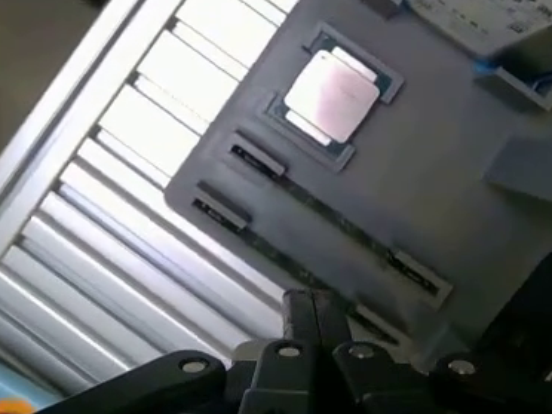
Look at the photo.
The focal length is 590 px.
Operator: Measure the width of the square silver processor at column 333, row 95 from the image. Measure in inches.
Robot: 1.7 inches
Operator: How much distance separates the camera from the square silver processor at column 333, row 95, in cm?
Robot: 32.2 centimeters
